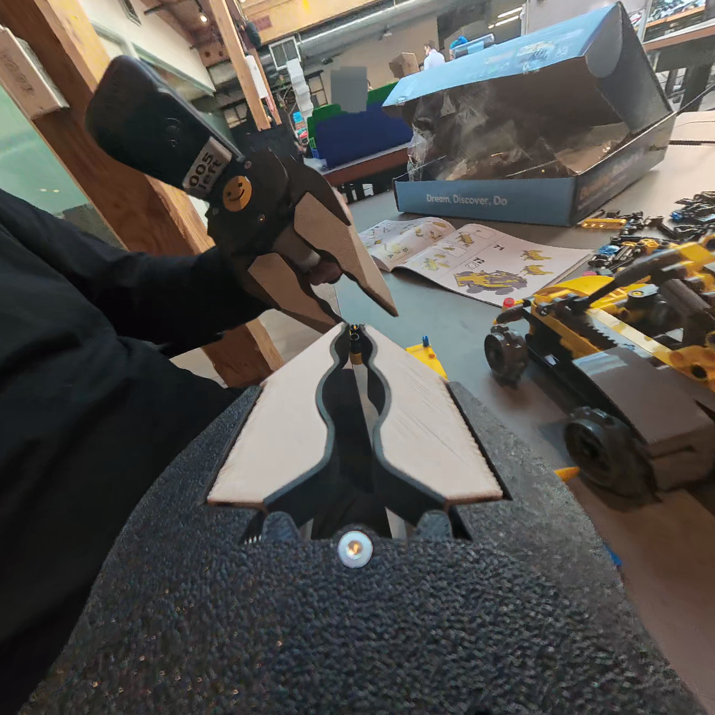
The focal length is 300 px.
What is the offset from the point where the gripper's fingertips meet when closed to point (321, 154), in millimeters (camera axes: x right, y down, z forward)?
(-96, -532, 653)

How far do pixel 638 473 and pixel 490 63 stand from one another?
1.495 feet

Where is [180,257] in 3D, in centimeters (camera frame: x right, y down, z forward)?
(-21.1, -11.9, 35.9)

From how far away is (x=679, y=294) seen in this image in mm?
116

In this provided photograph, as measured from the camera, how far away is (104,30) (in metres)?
3.280

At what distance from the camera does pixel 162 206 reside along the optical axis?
778 mm

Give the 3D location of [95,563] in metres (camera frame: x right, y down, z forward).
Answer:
(-0.157, 0.123, 0.180)

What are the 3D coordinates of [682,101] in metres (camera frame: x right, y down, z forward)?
(1.839, -1.449, 1.700)

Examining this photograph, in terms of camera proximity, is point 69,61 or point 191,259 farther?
point 69,61

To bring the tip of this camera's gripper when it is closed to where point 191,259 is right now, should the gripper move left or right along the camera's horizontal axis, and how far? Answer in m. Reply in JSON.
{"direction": "left", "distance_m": 0.193}

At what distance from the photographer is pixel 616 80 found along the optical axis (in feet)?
1.021

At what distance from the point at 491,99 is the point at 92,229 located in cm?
341.8

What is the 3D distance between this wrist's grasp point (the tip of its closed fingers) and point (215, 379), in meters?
1.529

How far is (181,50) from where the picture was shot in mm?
4922

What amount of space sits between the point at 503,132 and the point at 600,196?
178mm

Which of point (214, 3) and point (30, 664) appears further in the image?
point (214, 3)

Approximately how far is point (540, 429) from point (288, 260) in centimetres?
19.3

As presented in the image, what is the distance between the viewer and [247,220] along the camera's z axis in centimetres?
21.2

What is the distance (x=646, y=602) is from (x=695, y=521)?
44mm

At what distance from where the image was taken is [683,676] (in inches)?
3.94

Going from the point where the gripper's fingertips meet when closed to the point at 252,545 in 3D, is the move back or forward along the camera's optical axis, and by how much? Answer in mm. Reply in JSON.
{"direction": "back", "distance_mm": 101}

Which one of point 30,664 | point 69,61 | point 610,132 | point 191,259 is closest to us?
point 30,664

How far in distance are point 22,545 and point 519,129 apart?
0.659 meters

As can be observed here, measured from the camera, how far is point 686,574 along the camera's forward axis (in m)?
0.118

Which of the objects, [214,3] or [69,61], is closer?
[69,61]

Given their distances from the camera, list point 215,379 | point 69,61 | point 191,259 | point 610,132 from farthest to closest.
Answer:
point 215,379 → point 69,61 → point 610,132 → point 191,259

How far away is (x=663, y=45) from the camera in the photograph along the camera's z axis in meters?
1.489
